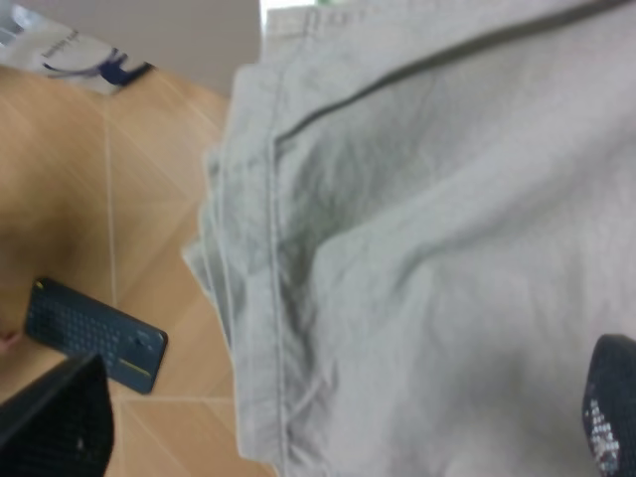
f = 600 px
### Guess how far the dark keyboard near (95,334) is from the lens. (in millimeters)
Roughly 1215 mm.

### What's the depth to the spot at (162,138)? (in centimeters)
That's 114.2 cm.

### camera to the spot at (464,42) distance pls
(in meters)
Maybe 0.319 m.

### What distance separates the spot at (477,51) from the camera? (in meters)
Approximately 0.318 m.

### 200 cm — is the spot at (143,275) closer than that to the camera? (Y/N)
Y.

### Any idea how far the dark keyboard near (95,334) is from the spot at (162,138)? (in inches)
I get 16.3 in.

